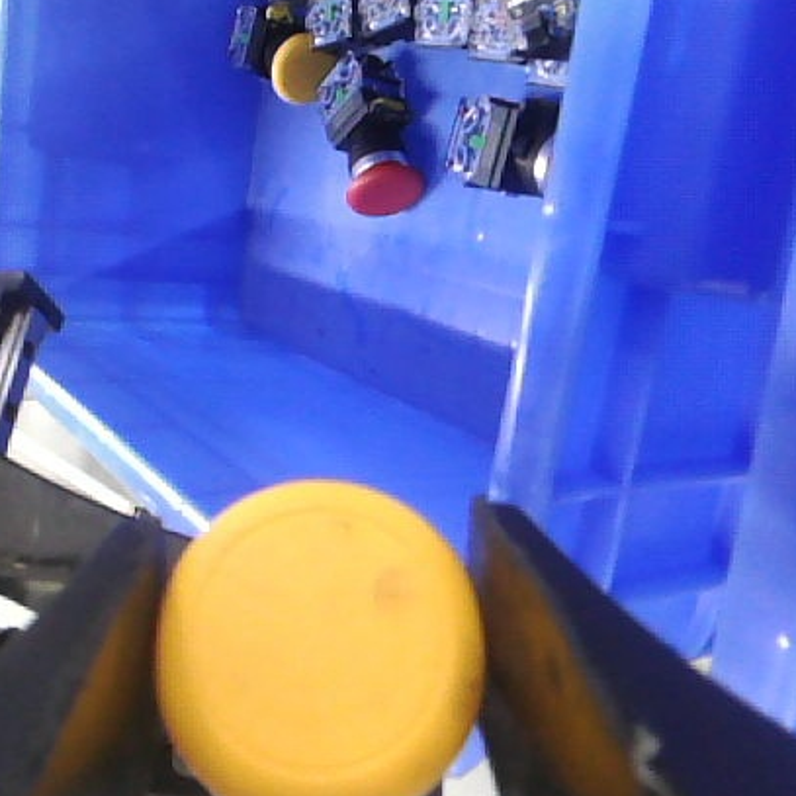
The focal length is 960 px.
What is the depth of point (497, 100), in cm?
36.9
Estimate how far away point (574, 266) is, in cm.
17.6
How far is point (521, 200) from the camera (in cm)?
38.9
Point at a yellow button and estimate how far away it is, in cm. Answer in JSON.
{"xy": [319, 636], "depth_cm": 9.7}
